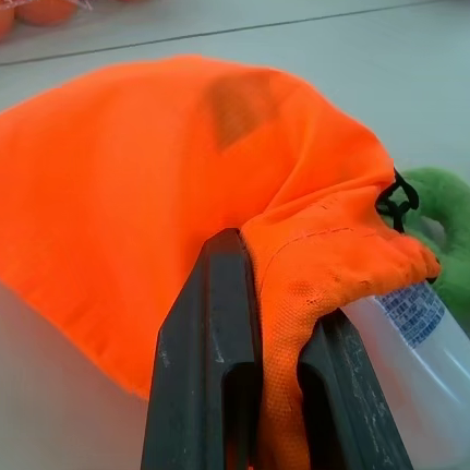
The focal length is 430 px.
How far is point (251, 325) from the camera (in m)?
0.065
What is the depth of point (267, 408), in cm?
6.1
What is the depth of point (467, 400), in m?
0.105
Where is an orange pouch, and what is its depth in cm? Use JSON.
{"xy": [268, 167], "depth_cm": 11.1}
